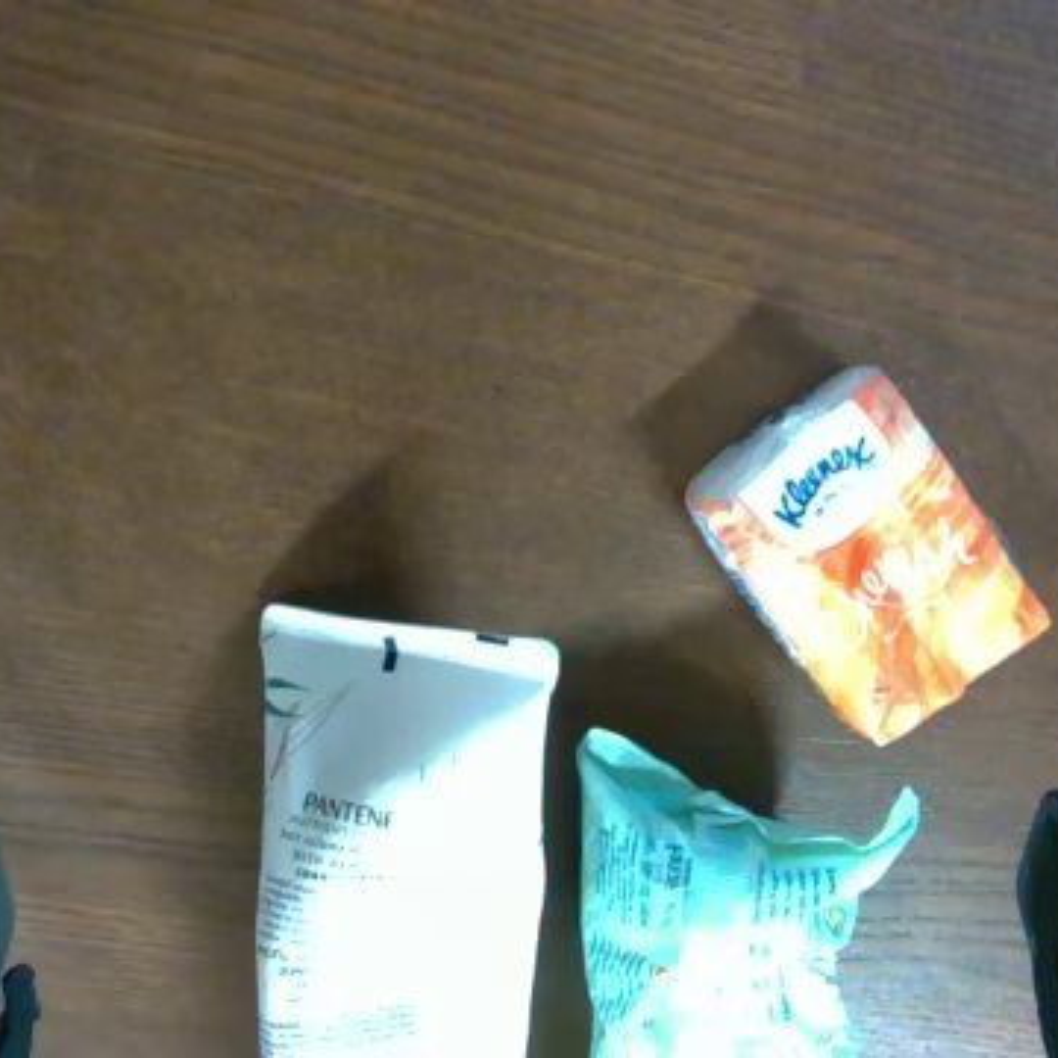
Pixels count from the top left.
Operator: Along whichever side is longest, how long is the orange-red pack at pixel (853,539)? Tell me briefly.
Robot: I'd guess 77 mm.
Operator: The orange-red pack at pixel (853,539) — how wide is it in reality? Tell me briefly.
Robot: Roughly 54 mm.
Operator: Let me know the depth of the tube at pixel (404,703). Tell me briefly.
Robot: About 205 mm.
